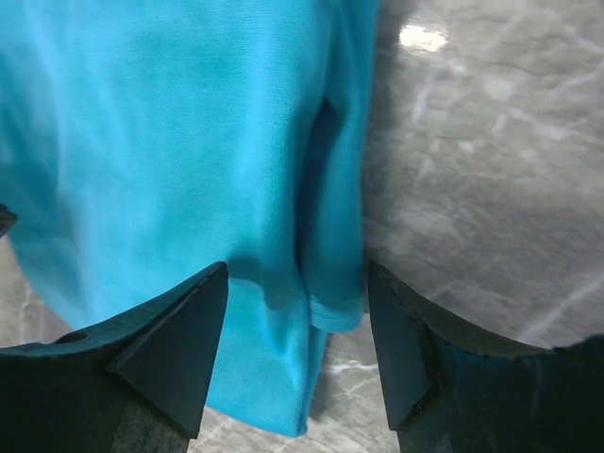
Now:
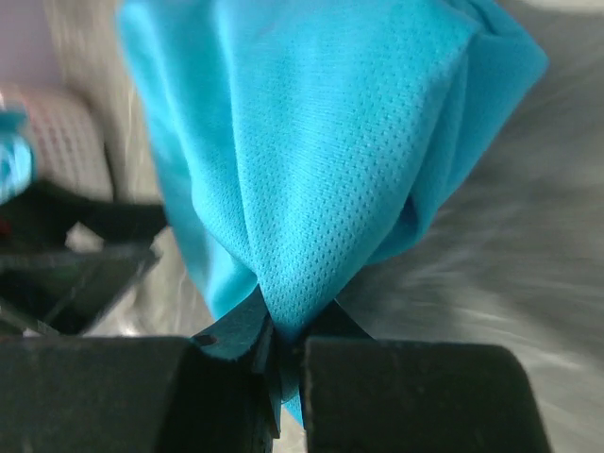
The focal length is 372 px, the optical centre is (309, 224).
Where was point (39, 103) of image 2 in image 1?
out of view
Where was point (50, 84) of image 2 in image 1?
out of view
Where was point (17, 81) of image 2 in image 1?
out of view
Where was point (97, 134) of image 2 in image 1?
out of view
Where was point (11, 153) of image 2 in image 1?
out of view
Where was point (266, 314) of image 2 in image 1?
on the gripper
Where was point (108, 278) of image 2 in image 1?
out of view
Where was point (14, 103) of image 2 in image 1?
out of view
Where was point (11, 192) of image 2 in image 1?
out of view
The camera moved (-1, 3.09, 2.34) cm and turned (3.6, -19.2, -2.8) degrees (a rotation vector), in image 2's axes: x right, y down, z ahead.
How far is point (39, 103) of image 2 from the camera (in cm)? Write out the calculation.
In image 1: out of view, so can't triangulate
Depth ~ 40.2 cm
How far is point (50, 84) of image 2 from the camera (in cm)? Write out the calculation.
In image 1: out of view, so can't triangulate
Depth ~ 54.0 cm
